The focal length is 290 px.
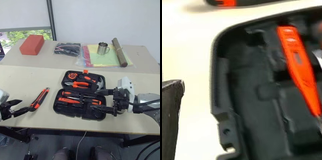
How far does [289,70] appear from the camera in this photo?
250mm

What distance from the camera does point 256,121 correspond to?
240 mm

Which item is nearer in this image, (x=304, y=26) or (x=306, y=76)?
(x=306, y=76)

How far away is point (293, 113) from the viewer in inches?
8.70

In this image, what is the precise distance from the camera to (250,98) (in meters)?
0.26

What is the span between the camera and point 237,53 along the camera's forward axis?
0.947ft

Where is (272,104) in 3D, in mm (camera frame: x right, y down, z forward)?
(26, 20, 248)

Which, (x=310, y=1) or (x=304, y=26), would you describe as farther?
(x=310, y=1)

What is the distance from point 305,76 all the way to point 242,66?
6.5cm

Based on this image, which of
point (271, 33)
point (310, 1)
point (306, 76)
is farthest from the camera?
point (310, 1)

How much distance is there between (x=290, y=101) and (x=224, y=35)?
9.7 centimetres

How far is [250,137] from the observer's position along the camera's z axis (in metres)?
0.23

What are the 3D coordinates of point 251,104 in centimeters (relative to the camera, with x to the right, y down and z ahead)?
(0.9, 2.1, 25.2)

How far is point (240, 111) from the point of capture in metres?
0.25

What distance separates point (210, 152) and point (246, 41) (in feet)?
0.38

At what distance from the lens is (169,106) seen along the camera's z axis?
0.09 m

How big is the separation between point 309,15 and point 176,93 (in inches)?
8.76

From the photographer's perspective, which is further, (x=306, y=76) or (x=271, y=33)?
(x=271, y=33)

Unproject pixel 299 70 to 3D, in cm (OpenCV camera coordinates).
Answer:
(4.8, -0.8, 24.5)

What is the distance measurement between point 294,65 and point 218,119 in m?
0.08

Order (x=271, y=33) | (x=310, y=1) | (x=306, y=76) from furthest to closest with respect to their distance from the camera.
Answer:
(x=310, y=1) > (x=271, y=33) > (x=306, y=76)

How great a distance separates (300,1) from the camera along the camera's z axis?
34.9cm
